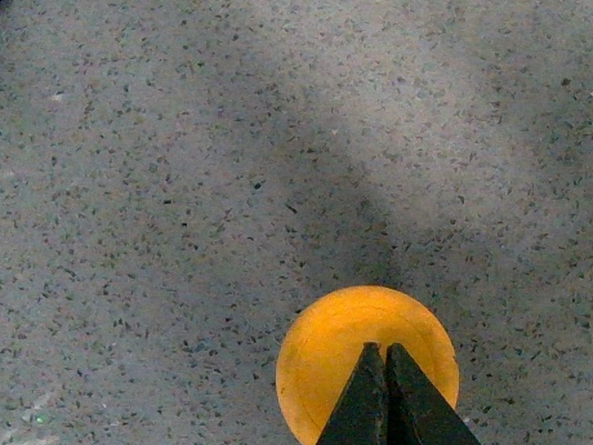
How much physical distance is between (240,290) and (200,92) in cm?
7.9

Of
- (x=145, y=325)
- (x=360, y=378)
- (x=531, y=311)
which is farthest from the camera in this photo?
(x=145, y=325)

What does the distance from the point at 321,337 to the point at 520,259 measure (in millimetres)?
94

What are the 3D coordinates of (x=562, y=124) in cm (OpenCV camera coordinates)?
(9.5, -3.5, 17.6)

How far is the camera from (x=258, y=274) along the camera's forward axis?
0.580 ft

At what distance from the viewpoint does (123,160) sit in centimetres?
19.9

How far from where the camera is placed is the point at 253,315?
173 millimetres

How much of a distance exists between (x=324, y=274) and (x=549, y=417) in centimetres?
8.4

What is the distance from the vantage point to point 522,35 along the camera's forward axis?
18.9 cm

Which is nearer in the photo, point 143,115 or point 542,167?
point 542,167

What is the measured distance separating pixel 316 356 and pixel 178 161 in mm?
117

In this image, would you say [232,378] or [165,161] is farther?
[165,161]

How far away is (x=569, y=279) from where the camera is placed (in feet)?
0.523

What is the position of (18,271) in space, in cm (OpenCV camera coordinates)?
(-10.0, 1.8, 19.2)

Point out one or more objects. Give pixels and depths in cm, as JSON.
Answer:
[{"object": "yellow button", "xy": [326, 350], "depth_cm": 10.0}]

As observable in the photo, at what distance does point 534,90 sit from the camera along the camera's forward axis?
0.182 m

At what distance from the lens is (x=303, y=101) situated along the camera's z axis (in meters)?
0.195

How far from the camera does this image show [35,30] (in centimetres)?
22.4
